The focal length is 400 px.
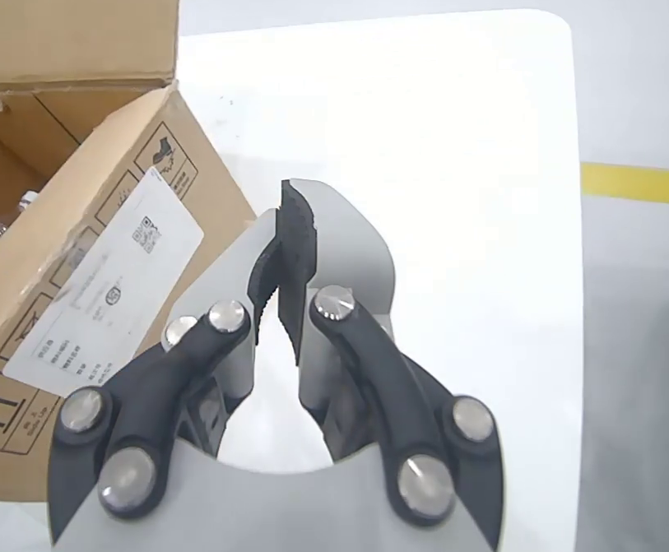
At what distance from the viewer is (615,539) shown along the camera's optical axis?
28.18 inches

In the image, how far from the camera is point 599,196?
38.64 inches

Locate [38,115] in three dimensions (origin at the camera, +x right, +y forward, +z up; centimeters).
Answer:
(-25.7, 29.4, 13.5)

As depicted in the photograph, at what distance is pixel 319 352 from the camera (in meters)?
0.088

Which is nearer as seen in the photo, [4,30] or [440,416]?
[440,416]

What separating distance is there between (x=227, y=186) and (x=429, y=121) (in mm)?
203

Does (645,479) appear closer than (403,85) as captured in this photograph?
No

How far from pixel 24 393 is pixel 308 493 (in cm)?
19.2

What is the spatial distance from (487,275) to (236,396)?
243 millimetres

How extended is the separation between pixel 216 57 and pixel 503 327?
0.484 m

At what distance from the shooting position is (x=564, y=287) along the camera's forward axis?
0.922 ft

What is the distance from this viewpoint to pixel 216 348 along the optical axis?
0.266 feet

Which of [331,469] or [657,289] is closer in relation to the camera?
[331,469]

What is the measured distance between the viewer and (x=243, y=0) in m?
1.740

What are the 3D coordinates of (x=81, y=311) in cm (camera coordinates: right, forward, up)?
(-13.7, 20.2, -2.1)

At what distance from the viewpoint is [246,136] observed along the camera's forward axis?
0.415 m

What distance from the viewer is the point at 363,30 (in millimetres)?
451

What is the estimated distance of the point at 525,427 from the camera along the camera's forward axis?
25.2cm

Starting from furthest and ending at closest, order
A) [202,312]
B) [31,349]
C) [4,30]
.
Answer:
[4,30] → [31,349] → [202,312]

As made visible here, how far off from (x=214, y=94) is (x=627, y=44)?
135.9 centimetres

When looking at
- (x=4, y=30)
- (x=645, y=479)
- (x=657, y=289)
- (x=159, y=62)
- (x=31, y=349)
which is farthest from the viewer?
(x=657, y=289)

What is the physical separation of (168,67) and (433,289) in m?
0.233

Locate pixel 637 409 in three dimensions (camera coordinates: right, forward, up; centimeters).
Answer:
(54.7, 78.9, -24.2)
